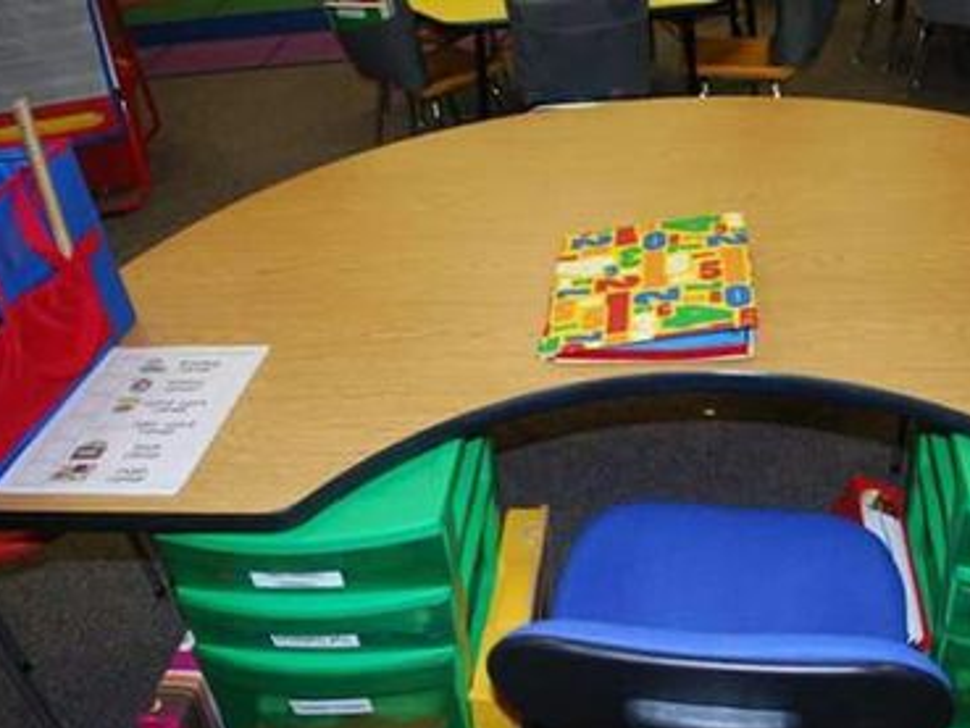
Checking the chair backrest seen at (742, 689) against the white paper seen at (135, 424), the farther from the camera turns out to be the white paper.
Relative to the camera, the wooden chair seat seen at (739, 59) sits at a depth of 3.56 m.
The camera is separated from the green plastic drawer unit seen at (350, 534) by 1.56 m.
